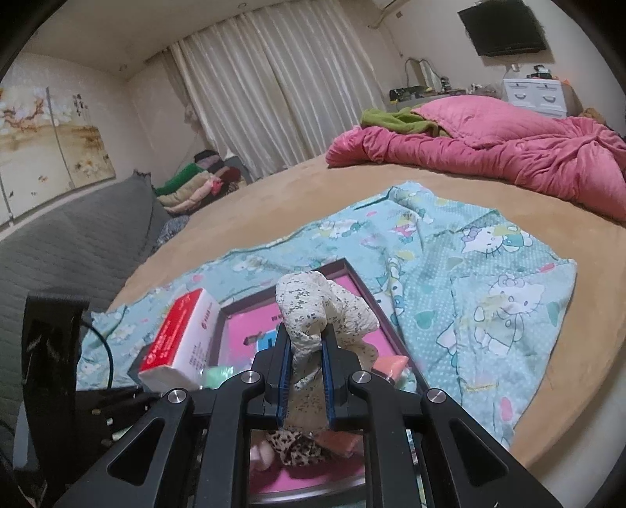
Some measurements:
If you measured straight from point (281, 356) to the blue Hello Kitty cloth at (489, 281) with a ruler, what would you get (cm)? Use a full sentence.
Taking depth into account, point (281, 356) and the blue Hello Kitty cloth at (489, 281) are 28.5cm apart.
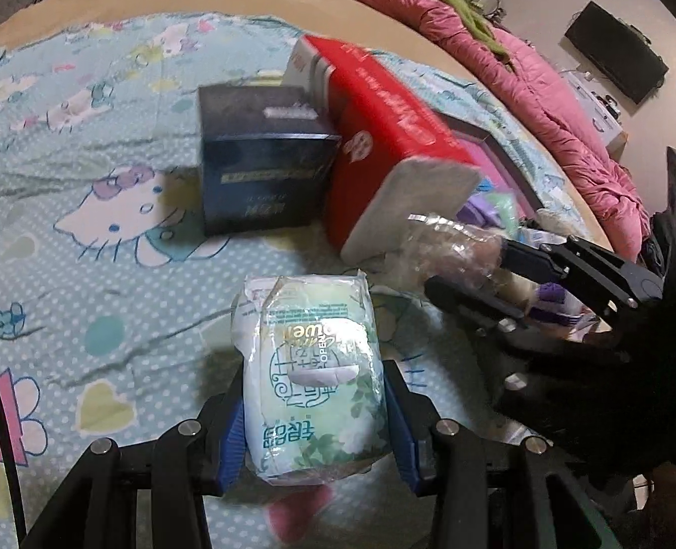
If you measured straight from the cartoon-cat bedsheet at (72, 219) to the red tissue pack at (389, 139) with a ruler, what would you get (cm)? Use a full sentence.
Taking depth into account, the cartoon-cat bedsheet at (72, 219) and the red tissue pack at (389, 139) are 19.0cm apart.
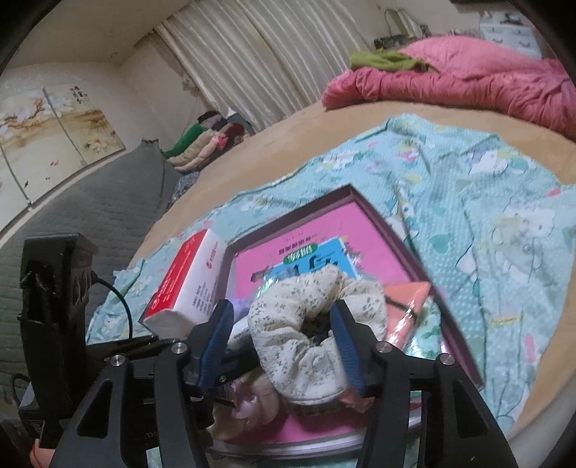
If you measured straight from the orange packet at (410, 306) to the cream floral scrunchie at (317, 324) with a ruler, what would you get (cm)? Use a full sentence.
Taking depth into account, the orange packet at (410, 306) and the cream floral scrunchie at (317, 324) are 6.5cm apart.
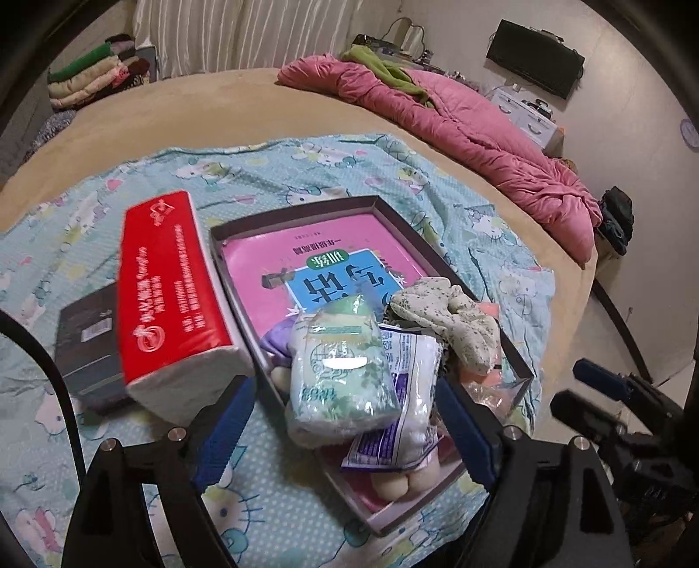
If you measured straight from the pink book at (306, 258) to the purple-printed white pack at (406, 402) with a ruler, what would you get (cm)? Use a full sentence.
Taking depth into account, the pink book at (306, 258) and the purple-printed white pack at (406, 402) are 18.7cm apart.
